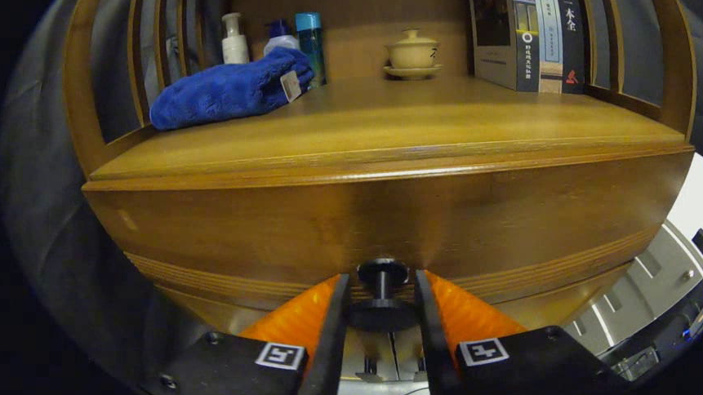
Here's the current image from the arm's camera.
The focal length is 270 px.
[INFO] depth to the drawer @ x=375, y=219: 121 mm.
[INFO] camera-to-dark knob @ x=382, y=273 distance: 136 mm.
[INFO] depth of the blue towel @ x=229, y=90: 218 mm.
